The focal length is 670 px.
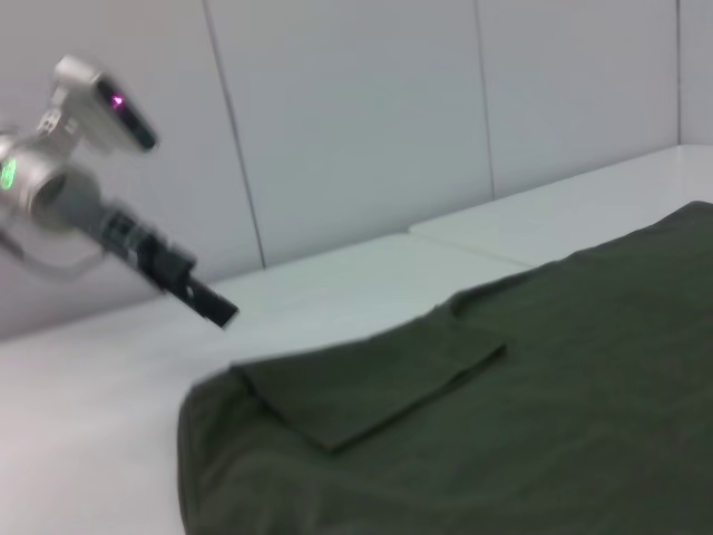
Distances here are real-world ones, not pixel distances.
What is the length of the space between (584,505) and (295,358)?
0.868 feet

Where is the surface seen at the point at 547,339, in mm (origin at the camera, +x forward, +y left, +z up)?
(557, -152, -58)

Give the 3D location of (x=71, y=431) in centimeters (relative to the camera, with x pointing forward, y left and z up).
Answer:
(52.3, 22.3, -12.5)

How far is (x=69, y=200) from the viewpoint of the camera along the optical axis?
1.845 ft

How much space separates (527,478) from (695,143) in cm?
102.2

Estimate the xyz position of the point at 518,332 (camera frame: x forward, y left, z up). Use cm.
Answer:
(57.6, -13.3, -5.4)

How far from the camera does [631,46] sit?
3.697 feet

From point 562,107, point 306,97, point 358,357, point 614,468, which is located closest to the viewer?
point 614,468

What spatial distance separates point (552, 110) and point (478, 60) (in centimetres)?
16.8

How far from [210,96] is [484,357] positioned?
50.1cm

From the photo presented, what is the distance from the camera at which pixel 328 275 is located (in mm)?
819

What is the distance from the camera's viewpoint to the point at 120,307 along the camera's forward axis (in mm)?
838

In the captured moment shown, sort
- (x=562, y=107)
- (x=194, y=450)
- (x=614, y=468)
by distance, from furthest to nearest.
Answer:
(x=562, y=107), (x=194, y=450), (x=614, y=468)

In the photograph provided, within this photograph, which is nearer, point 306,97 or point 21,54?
point 21,54

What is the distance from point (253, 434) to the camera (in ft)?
1.539

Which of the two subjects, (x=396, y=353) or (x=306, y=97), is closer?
(x=396, y=353)

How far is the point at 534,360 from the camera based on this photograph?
52.4cm

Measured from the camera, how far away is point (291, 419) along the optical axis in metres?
0.480

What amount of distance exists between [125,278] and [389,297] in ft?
1.127

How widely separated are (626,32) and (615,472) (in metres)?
0.932

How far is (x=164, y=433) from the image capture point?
50.0 cm

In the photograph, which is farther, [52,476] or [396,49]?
[396,49]

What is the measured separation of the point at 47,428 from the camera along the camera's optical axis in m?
0.533
